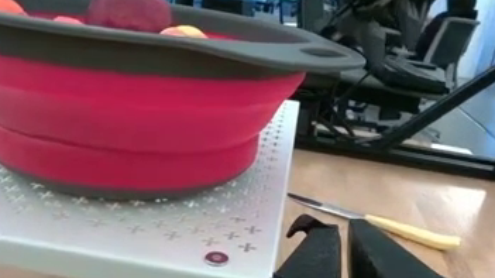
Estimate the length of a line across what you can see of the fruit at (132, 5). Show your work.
True span ≈ 4.0 cm
Edge pixels: (92, 0), (170, 11)
Apparent span = √((170 - 92)² + (11 - 0)²) = 79 px
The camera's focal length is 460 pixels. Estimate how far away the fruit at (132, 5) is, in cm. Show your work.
Depth = focal length × true span / apparent span = 460 × 4.0 / 79 = 23.3 cm
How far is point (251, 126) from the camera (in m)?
0.212
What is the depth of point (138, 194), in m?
0.209
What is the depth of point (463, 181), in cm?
75.9
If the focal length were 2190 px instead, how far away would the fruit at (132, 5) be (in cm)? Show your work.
Depth = focal length × true span / apparent span = 2190 × 4.0 / 79 = 110.9 cm
